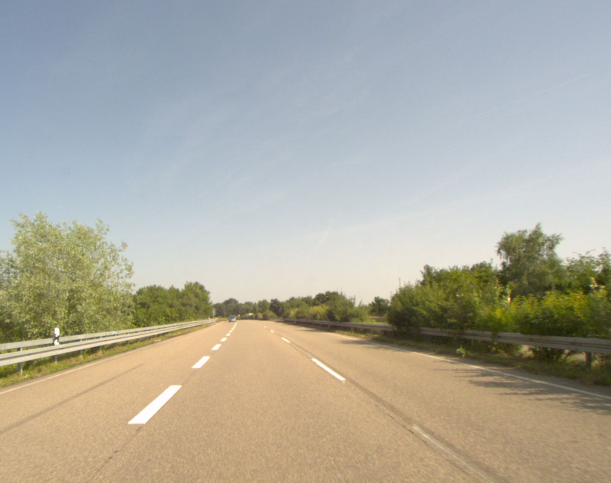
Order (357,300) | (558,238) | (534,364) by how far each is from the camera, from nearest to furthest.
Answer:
(534,364)
(357,300)
(558,238)

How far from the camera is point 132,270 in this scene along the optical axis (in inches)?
822

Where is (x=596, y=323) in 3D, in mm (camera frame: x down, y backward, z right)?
(1781, -8714, 5902)

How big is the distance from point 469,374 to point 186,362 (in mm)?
8761

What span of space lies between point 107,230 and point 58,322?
7.32 meters

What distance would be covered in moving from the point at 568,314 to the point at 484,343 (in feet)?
9.96

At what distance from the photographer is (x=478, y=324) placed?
12746 mm

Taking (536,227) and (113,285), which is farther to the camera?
(536,227)

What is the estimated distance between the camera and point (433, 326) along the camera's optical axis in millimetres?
14847

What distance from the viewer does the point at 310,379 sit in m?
9.24

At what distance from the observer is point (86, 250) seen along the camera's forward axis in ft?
60.1

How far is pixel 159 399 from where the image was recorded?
22.9 ft

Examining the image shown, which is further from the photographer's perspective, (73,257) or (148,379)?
(73,257)

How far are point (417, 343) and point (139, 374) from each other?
11.9 m

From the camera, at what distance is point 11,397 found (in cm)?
711

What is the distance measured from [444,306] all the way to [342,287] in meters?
19.4

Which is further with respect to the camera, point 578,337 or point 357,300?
point 357,300

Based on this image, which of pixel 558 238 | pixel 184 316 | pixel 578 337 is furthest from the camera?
pixel 184 316

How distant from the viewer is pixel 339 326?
3102 cm

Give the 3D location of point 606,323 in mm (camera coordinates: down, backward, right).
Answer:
(1667, -8180, 5717)

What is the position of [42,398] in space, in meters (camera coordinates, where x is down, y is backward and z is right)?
(3.29, -7.01, -5.66)

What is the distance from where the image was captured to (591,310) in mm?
8773

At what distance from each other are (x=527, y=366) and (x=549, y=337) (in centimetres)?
97
